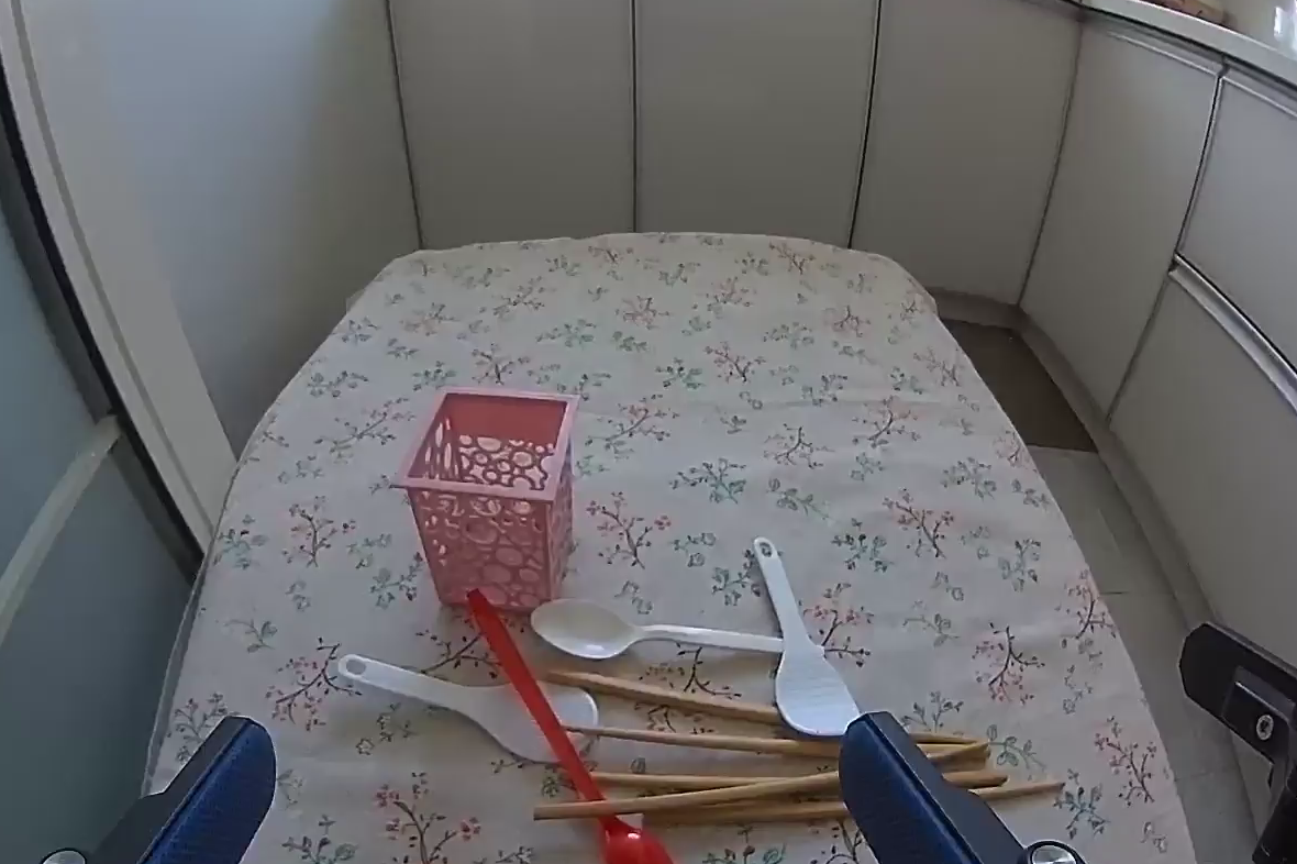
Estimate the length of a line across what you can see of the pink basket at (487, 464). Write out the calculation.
True span ≈ 10.7 cm
Edge pixels: (481, 588), (489, 389)
Span in pixels = √((489 - 481)² + (588 - 389)²) = 199 px
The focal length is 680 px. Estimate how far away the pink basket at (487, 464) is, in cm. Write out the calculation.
Depth = focal length · true span / span in pixels = 680 · 10.7 / 199 = 36.6 cm
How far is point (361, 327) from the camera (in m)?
0.594
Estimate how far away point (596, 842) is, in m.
0.292
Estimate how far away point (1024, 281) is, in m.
1.071
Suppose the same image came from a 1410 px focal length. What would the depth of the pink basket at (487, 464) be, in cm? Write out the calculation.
Depth = focal length · true span / span in pixels = 1410 · 10.7 / 199 = 75.8 cm
